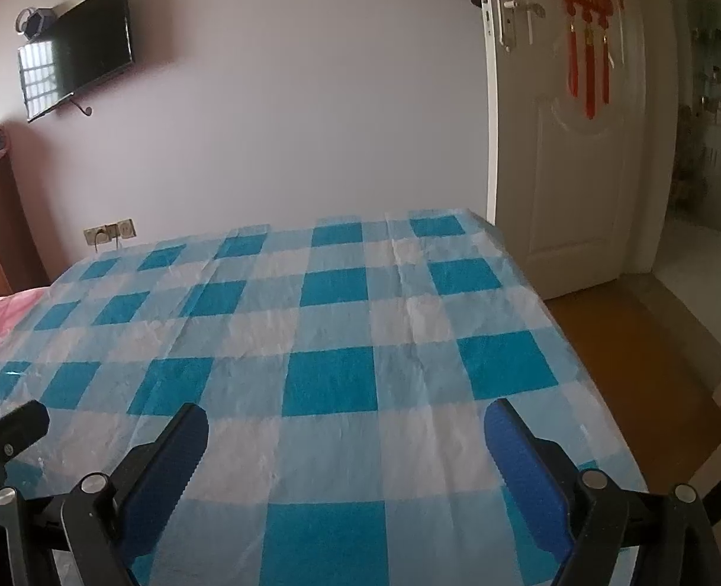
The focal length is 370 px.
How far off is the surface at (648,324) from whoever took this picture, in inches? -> 44.7 inches.
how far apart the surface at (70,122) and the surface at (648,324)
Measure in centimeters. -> 266.3 centimeters.
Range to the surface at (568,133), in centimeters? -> 92.4 centimeters.
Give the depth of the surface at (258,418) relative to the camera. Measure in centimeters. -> 19.8 centimeters.
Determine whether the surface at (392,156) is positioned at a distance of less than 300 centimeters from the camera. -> Yes.
